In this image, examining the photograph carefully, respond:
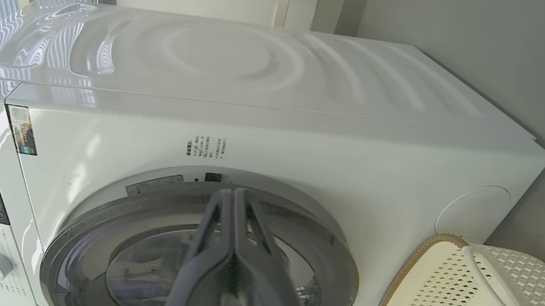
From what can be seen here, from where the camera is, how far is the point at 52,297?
18.39 inches

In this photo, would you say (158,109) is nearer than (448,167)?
Yes

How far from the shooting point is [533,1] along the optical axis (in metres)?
0.61

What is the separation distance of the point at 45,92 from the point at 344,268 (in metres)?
0.46

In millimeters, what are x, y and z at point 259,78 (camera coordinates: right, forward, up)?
(-25, 566, 118)

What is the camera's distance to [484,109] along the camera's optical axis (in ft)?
2.02

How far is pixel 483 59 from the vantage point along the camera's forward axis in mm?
704

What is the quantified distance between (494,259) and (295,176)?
27.5 centimetres

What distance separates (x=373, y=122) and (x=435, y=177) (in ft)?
0.38

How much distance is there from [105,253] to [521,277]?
1.782ft

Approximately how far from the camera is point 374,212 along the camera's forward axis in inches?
21.16

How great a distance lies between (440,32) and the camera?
832 millimetres

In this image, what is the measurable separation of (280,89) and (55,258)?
0.39 meters

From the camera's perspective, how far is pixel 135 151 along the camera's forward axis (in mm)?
423

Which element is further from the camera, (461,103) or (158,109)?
(461,103)

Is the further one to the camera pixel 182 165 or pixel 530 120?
pixel 530 120

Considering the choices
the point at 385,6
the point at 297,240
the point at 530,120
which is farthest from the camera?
the point at 385,6

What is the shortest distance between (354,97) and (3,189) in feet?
1.70

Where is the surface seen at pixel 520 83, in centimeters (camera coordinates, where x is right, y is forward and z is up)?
(39.2, 62.5, 11.1)

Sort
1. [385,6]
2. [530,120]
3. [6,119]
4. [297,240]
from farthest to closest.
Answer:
[385,6], [530,120], [297,240], [6,119]

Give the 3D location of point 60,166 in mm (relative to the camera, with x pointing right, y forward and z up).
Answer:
(-269, 413, -16)

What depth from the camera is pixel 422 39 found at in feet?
2.90

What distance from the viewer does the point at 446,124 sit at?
53.9cm
